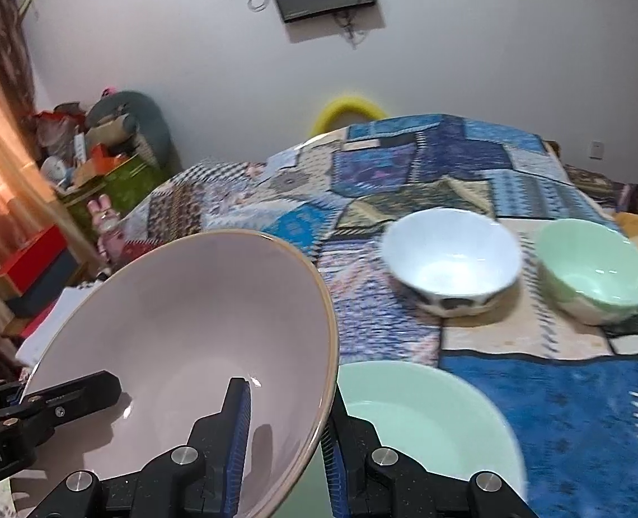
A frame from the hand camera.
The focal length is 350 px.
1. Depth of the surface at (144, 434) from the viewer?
13.3 centimeters.
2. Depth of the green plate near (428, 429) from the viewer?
20.0 centimeters.
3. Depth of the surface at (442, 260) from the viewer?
36.7 centimeters.
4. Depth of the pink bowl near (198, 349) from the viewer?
16.1 centimeters.
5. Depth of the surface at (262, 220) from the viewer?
65.4 centimeters.
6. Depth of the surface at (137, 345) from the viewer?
16.0 centimeters.
